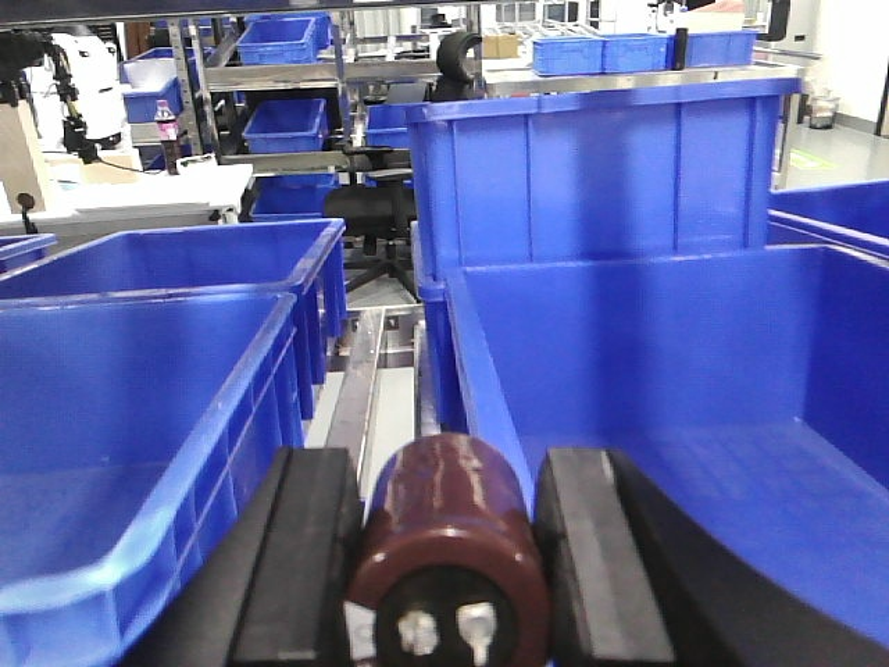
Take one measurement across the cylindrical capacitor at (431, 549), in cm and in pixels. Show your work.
Real size ≈ 2.3 cm
Edges: (360, 549), (538, 549)
Size in the image = 538 - 360 = 178 px
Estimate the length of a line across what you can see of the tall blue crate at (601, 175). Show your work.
Real size ≈ 32.7 cm
Edges: (416, 195), (771, 158)
Size in the image = sqrt((771 - 416)^2 + (195 - 158)^2) = 357 px
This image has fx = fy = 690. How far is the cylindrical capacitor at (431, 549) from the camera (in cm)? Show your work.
Distance = focal length * real size / size in the image = 690 * 2.3 / 178 = 8.9 cm
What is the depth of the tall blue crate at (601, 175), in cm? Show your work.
Distance = focal length * real size / size in the image = 690 * 32.7 / 357 = 63.2 cm
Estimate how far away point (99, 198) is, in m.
1.870
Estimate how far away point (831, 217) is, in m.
0.973
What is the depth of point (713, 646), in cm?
6.7
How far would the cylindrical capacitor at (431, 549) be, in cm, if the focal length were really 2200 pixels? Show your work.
Distance = focal length * real size / size in the image = 2200 * 2.3 / 178 = 28.4 cm
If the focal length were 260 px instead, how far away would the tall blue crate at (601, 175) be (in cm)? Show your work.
Distance = focal length * real size / size in the image = 260 * 32.7 / 357 = 23.8 cm
